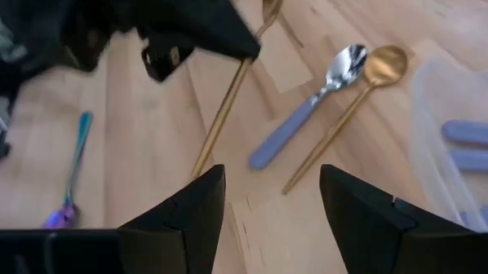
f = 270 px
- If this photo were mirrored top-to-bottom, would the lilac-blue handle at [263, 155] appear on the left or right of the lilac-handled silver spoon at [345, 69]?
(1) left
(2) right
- 1
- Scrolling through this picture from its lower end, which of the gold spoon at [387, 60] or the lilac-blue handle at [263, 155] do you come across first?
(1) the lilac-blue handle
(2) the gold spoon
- 1
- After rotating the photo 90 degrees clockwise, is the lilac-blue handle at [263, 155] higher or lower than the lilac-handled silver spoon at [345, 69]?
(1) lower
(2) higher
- 2
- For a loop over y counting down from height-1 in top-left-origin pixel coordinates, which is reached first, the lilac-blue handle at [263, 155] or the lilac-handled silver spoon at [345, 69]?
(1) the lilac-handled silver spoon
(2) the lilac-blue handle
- 2
